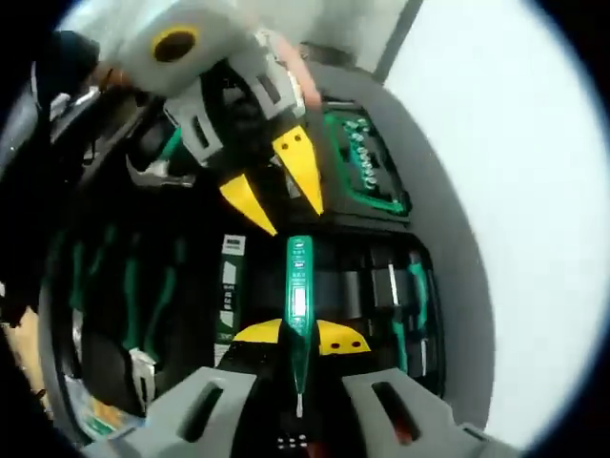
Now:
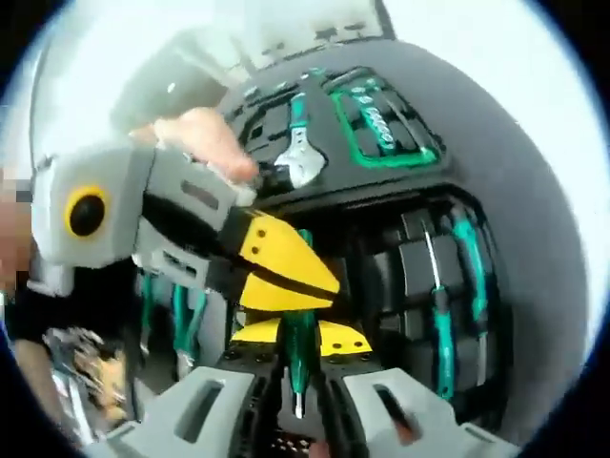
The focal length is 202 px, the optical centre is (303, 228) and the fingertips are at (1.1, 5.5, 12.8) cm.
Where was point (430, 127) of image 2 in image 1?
[403, 184]
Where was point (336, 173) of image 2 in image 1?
[330, 194]
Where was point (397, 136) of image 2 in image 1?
[378, 182]
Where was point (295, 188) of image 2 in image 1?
[292, 196]
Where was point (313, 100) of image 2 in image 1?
[310, 113]
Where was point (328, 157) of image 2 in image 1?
[322, 177]
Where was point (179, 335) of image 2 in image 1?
[134, 332]
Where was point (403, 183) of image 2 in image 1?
[380, 223]
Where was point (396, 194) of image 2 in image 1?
[374, 230]
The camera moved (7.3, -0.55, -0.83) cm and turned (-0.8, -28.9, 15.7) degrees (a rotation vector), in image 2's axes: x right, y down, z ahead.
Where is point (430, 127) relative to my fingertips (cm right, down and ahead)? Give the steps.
Same point in image 1: (403, 184)
Lens distortion: too large to triangulate
Depth by eye: about 14.5 cm
Right of the camera: about 12.0 cm
Down from the camera: about -9.5 cm
Offset = (right, down, depth) - fingertips = (12.0, -9.5, 14.5) - (1.1, 5.5, 12.8) = (10.9, -15.0, 1.7) cm
Would closing now pinch that exact spot? no
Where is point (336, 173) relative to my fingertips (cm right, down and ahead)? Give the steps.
Same point in image 1: (330, 194)
Lens distortion: small
With the camera's turn undone = (330, 194) rotated by (0.8, 28.9, -15.7) degrees = (437, 160)
Shift in x = 437 - 336 = 101 px
Pixels from centre = 437 - 303 = 134 px
Depth = (focal length * move right - pixels from centre * move ahead) / shift = (202 * 7.3 - 134 * (-0.83)) / 101 = (1474.6 - (-111.22)) / 101 = 1585.82 / 101 = 15.7 cm
Right of the camera: about 2.7 cm
Down from the camera: about -4.4 cm
Offset = (right, down, depth) - fingertips = (2.7, -4.4, 15.7) - (1.1, 5.5, 12.8) = (1.6, -9.9, 2.9) cm
Would closing now pinch that exact spot? no
